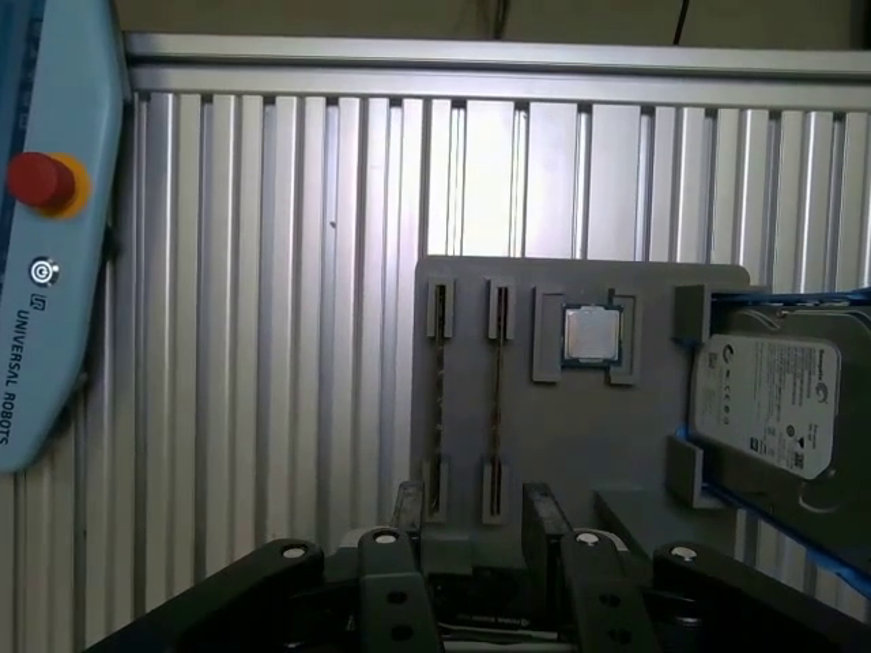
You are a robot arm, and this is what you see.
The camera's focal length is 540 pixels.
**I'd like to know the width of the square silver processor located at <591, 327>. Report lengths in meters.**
0.033

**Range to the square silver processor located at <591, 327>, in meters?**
0.319

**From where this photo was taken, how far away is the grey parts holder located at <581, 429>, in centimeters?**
33.4

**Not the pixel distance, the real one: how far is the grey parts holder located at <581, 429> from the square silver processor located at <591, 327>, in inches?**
2.6

